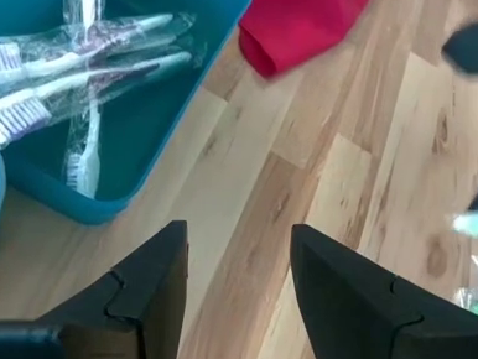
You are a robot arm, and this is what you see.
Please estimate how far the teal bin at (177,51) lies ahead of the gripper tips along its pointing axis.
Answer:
Approx. 0.199 metres.
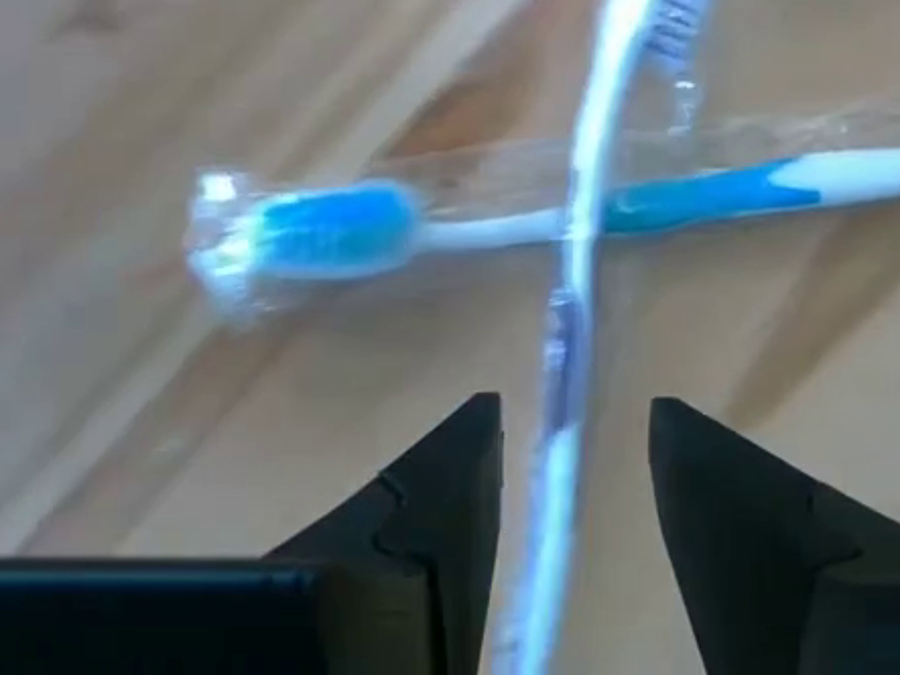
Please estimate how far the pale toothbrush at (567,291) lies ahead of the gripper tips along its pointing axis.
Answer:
Approx. 0.042 metres.
